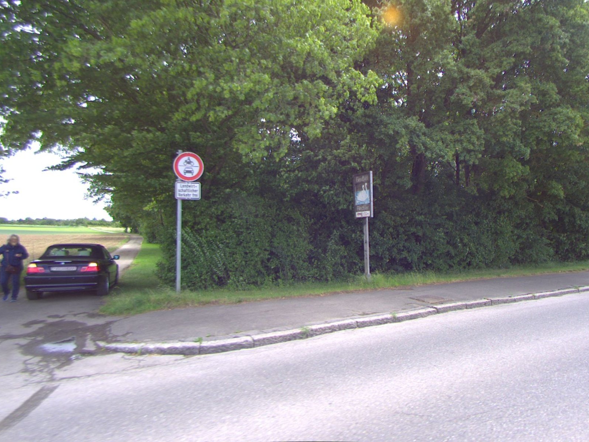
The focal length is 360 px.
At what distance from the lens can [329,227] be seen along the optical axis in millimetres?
13083

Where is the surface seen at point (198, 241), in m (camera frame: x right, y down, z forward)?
(-2.66, 0.54, 10.25)

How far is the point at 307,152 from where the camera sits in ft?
33.4

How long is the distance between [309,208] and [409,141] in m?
4.38

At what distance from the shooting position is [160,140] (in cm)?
857

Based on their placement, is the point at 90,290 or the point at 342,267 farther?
the point at 342,267

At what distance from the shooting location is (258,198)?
10.9 meters

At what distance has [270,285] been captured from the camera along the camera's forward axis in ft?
33.5

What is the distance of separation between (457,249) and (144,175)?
36.9 ft

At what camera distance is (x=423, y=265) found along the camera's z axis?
13.8 m

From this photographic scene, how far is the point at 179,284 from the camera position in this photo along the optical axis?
10014mm

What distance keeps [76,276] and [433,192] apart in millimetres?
11870

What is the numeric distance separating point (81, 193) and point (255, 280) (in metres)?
31.0

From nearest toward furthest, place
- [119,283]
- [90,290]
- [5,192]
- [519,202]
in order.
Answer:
[90,290]
[119,283]
[5,192]
[519,202]

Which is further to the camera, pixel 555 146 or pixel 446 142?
pixel 555 146

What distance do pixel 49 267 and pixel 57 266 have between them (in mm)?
151

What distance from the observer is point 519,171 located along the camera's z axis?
36.1ft

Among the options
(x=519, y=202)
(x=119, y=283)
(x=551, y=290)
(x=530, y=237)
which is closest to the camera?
(x=551, y=290)

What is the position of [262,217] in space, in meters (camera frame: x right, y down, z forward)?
(-0.97, -0.09, 11.19)

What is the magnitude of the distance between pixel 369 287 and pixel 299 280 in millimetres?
3352

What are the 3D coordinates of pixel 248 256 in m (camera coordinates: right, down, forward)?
(-1.35, 1.02, 10.80)

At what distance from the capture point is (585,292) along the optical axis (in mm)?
8517

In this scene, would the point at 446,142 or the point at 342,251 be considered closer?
the point at 446,142
